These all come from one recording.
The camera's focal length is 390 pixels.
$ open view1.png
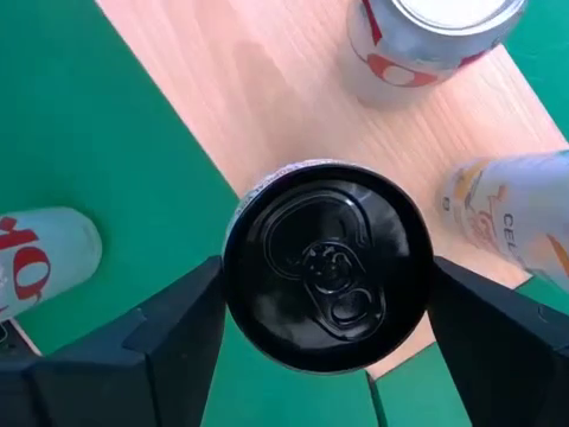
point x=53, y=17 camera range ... 30.4 cm.
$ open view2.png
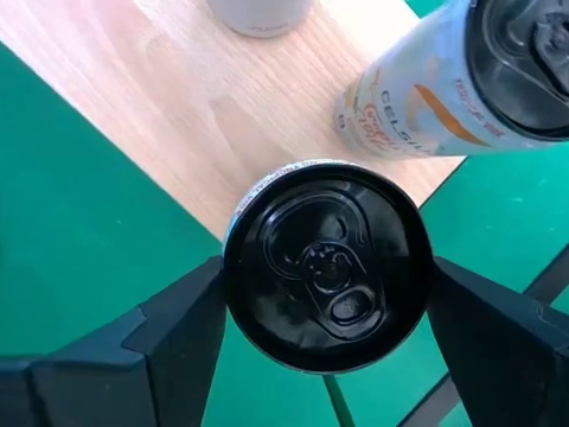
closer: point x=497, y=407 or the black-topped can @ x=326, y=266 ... Point x=497, y=407.
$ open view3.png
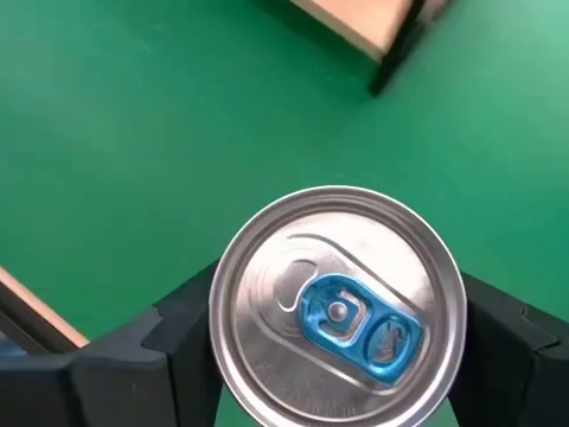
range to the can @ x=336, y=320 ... 7.6 cm.
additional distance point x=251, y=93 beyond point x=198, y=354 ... 18.2 cm.
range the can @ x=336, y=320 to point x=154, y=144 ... 21.0 cm.
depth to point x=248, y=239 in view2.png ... 10.3 cm.
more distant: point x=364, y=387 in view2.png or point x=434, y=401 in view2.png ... Point x=364, y=387 in view2.png.
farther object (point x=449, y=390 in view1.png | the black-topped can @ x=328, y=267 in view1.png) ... Point x=449, y=390 in view1.png.
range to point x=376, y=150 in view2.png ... 20.2 cm.
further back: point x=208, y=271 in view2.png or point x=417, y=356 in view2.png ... Point x=417, y=356 in view2.png.
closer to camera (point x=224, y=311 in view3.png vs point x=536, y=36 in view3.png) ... Point x=224, y=311 in view3.png.
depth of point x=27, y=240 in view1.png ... 24.2 cm.
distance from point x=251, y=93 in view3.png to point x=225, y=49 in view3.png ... 3.6 cm.
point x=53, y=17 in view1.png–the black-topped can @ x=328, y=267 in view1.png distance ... 32.3 cm.
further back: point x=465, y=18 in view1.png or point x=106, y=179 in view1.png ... Point x=106, y=179 in view1.png.
